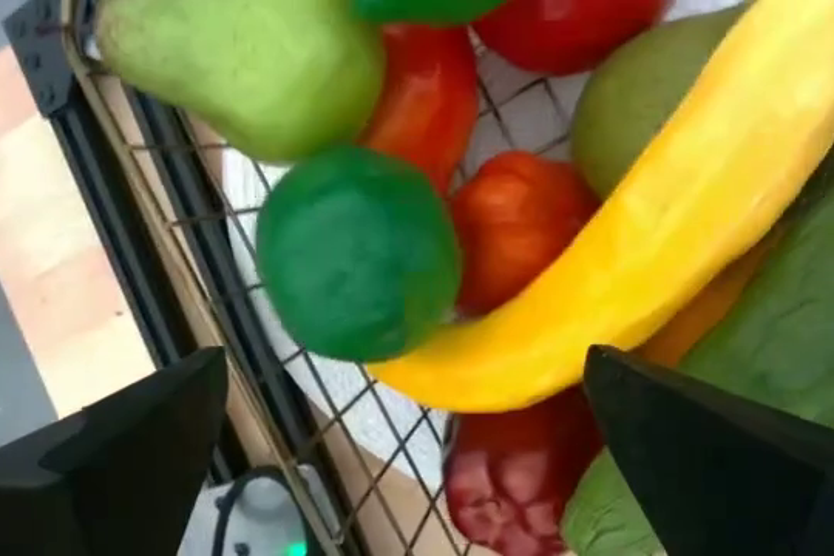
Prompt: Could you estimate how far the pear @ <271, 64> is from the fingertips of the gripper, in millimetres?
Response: 94

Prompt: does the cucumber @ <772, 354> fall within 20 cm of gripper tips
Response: Yes

